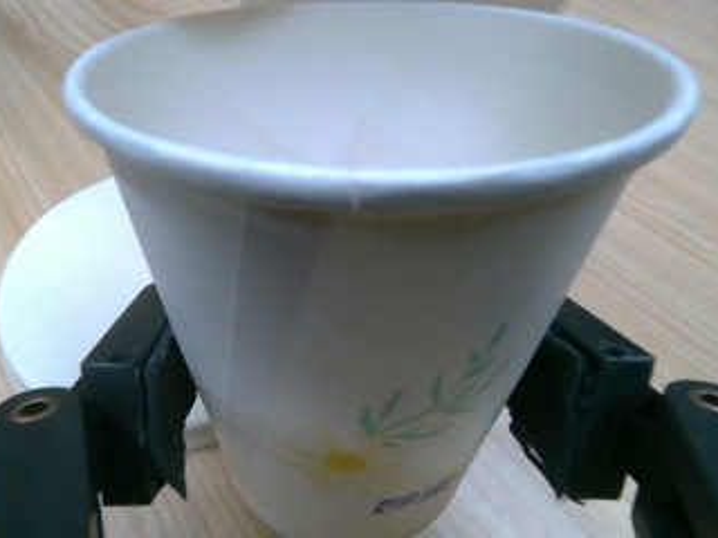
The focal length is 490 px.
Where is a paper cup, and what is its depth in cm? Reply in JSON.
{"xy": [382, 279], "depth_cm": 4.3}
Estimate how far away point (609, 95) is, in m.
0.061
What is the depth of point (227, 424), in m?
0.072
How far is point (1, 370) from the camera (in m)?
0.138
